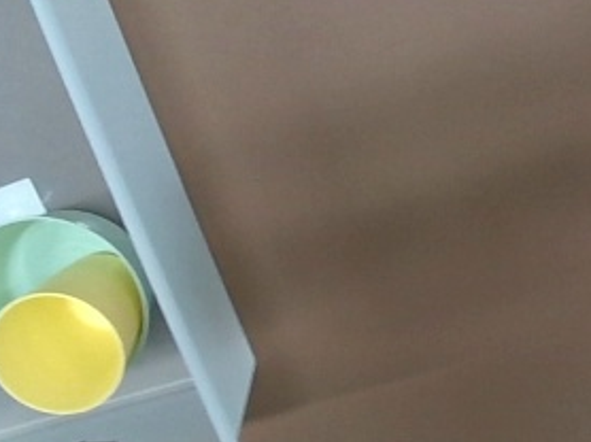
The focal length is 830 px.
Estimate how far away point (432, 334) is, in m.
0.550
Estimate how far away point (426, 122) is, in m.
0.513
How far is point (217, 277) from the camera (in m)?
0.538
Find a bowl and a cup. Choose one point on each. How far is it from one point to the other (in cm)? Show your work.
Bowl: pixel (13, 262), depth ≈ 53.7 cm
Cup: pixel (54, 347), depth ≈ 46.8 cm
Gap in the image plane ≈ 6.9 cm
Depth gap = 53.7 − 46.8 = 6.9 cm
Straight-line distance = √(gap in the image plane² + depth gap²) = √(6.9² + 6.9²) = 9.8 cm
